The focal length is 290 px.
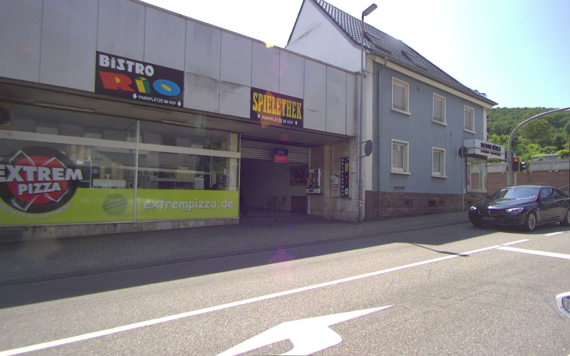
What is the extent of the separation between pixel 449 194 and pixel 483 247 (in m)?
9.86

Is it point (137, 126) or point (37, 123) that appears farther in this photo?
point (37, 123)

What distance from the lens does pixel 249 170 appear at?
1947 cm

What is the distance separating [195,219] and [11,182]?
4.63 meters

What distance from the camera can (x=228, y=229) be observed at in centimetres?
899

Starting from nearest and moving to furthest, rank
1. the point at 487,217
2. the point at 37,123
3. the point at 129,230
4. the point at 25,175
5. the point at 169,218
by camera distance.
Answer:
the point at 25,175, the point at 129,230, the point at 169,218, the point at 37,123, the point at 487,217

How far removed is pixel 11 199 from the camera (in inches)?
283

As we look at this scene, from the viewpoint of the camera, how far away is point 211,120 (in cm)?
940

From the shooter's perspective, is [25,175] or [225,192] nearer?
[25,175]

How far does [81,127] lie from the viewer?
33.6ft

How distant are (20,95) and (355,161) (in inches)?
407

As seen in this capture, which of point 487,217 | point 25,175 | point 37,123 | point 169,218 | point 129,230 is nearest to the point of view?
point 25,175

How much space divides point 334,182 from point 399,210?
342cm

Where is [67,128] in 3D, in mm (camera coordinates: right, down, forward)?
(-7919, -1790, 10530)

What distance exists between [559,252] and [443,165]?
986 centimetres

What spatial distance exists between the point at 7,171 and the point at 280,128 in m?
7.55

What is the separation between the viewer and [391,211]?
13.0 meters

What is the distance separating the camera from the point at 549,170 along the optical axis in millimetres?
37280

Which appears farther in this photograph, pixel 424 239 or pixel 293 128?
pixel 293 128

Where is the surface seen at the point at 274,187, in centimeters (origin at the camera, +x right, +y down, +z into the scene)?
(-73, 42, 1696)

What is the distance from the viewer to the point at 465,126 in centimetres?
1754

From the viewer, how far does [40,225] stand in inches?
295

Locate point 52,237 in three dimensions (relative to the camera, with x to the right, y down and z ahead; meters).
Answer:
(-6.09, 1.43, 7.57)
